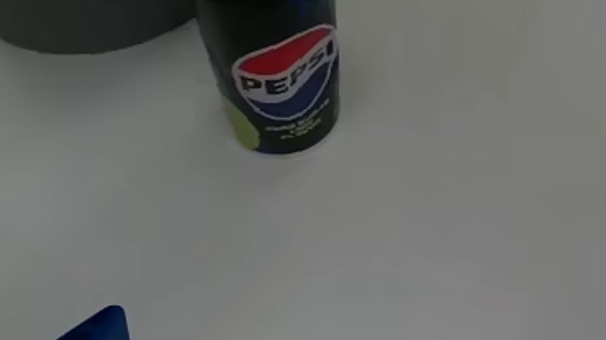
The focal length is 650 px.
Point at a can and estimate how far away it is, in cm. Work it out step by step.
Location: (267, 23)
Endpoints: (201, 39), (334, 3)
Span in pixels = √((334 − 201)² + (39 − 3)²) = 138 px
Physical span ≈ 5.1 cm
Distance from the camera = focal length × physical span ÷ span in pixels = 650 × 5.1 ÷ 138 = 24.0 cm
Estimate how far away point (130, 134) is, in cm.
30.0
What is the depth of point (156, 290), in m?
0.258
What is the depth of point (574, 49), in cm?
32.6
